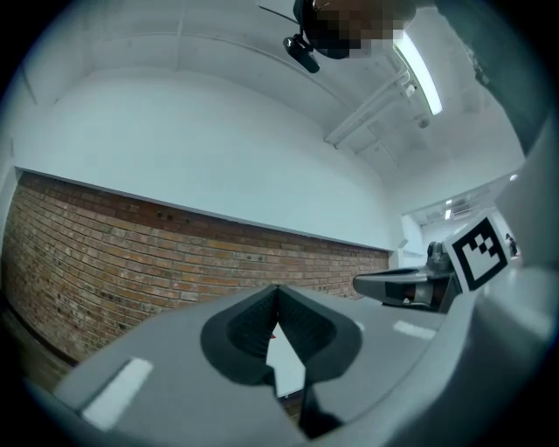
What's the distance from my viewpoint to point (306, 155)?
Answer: About 119.4 cm from the camera.
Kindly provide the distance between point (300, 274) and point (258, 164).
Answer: I get 90.2 cm.
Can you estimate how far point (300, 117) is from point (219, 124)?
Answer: It comes to 105.9 cm.
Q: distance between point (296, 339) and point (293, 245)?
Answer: Close to 98.2 cm.
